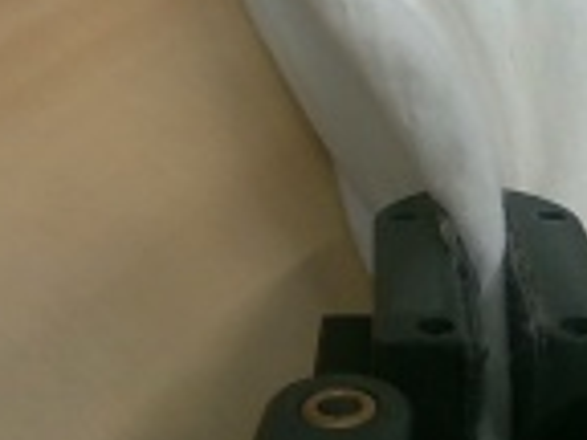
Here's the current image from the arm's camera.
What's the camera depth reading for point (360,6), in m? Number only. 0.118
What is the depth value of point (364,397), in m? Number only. 0.075
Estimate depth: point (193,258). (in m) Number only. 0.124
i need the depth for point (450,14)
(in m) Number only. 0.130
